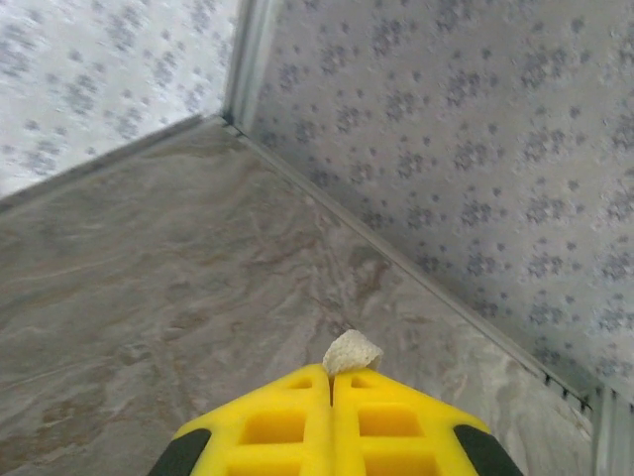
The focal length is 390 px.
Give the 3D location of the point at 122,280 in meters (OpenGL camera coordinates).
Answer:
(-0.219, -0.046, -0.424)

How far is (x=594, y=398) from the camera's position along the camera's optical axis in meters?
0.569

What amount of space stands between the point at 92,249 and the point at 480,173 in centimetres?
48.5

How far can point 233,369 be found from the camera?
1.337 feet

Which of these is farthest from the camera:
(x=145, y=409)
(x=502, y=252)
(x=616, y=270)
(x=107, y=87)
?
(x=502, y=252)

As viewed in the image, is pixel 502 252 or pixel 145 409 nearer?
pixel 145 409

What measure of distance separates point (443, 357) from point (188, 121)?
20.06 inches

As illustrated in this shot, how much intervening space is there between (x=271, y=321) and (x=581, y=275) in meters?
0.408

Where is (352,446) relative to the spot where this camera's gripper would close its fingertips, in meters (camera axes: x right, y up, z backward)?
(0.003, 0.004, 0.035)

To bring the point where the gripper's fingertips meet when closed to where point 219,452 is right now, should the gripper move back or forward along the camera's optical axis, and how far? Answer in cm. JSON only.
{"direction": "back", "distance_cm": 3.5}

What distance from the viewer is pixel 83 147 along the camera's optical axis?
0.480 metres

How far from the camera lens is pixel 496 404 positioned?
19.24 inches

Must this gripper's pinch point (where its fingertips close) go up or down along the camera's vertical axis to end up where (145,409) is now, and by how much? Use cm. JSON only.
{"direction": "down", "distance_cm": 12.4}

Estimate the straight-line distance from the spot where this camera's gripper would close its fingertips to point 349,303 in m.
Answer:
0.416

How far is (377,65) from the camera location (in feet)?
1.684

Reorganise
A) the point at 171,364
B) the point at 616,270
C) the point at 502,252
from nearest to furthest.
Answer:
1. the point at 171,364
2. the point at 616,270
3. the point at 502,252

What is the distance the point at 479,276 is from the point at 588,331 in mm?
162

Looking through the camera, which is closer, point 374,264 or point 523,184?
point 523,184

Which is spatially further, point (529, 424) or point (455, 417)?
point (529, 424)

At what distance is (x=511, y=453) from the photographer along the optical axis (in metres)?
0.455

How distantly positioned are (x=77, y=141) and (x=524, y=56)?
1.720 feet

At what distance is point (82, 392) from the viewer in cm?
35.0

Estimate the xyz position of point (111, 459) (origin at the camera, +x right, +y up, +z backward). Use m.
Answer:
(-0.180, -0.189, -0.329)

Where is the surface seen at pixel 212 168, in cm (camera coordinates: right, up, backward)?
(-15.9, 10.2, -56.5)

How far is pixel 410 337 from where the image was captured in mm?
505

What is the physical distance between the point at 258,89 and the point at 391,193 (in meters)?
0.282

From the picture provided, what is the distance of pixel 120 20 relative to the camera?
411 millimetres
